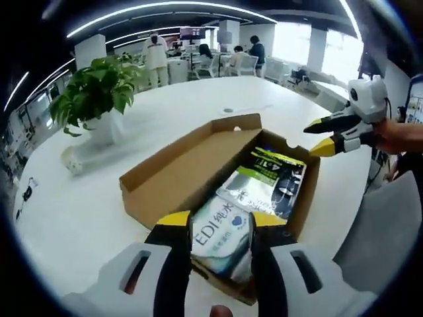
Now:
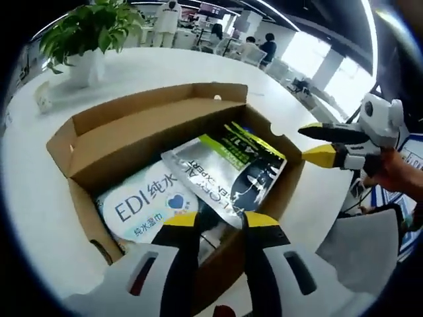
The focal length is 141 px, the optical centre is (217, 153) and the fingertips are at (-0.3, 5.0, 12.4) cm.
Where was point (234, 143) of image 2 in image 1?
[263, 166]
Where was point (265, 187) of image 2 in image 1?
[294, 192]
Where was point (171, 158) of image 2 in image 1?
[224, 192]
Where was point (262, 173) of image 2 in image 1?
[288, 182]
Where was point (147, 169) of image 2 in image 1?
[209, 205]
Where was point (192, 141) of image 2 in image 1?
[233, 175]
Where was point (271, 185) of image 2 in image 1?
[298, 190]
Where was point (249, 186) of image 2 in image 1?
[282, 195]
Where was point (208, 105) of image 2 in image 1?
[233, 140]
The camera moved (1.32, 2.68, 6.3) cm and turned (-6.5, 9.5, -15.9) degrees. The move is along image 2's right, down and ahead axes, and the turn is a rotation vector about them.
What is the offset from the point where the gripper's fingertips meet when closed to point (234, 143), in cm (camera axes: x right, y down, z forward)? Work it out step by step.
Same point in image 1: (263, 166)
Lens distortion: too large to triangulate
Estimated depth ~ 21.0 cm
Right of the camera = (x - centre x) * depth / focal length = (234 - 217) * 21.0 / 141 = 2.5 cm
Down from the camera = (y - centre y) * depth / focal length = (143 - 153) * 21.0 / 141 = -1.5 cm
From the fingertips = (right, down, depth) - fingertips = (2.5, -1.5, 21.0) - (-0.3, 5.0, 12.4) = (2.8, -6.5, 8.6) cm
Between the fingers? no
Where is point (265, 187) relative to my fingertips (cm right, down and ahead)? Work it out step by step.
Same point in image 1: (294, 192)
Lens distortion: too large to triangulate
Estimated depth ~ 16.6 cm
Right of the camera ~ 6.0 cm
Down from the camera ~ 4.3 cm
From the fingertips = (right, down, depth) - fingertips = (6.0, 4.3, 16.6) - (-0.3, 5.0, 12.4) = (6.3, -0.7, 4.2) cm
Between the fingers? no
